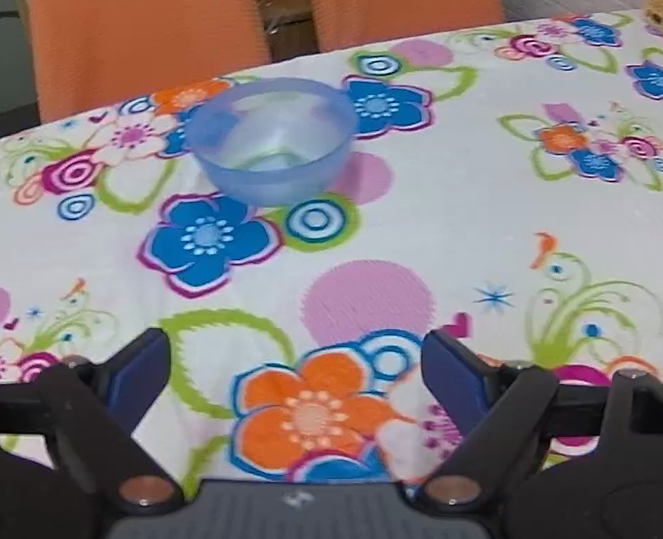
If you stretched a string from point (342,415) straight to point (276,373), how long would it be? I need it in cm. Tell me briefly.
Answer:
Straight-line distance, point (342,415) to point (276,373): 3.5 centimeters.
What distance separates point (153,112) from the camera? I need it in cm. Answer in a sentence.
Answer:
Along the camera's viewing axis, point (153,112) is 36.9 centimeters out.
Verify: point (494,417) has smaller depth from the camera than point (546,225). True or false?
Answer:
true
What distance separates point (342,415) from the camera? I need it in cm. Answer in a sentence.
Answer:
In this image, the depth of point (342,415) is roughly 21.1 centimeters.
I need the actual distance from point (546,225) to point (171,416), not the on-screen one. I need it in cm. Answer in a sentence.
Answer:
The distance of point (546,225) from point (171,416) is about 21.8 centimeters.
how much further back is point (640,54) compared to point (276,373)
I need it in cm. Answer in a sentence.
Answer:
The difference in camera distance, point (640,54) minus point (276,373), is 19.8 centimeters.
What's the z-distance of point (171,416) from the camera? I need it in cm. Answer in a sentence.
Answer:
Judging by eye, point (171,416) is 21.0 centimeters from the camera.
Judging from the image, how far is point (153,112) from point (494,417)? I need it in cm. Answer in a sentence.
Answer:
The estimated distance from point (494,417) to point (153,112) is 35.9 centimeters.
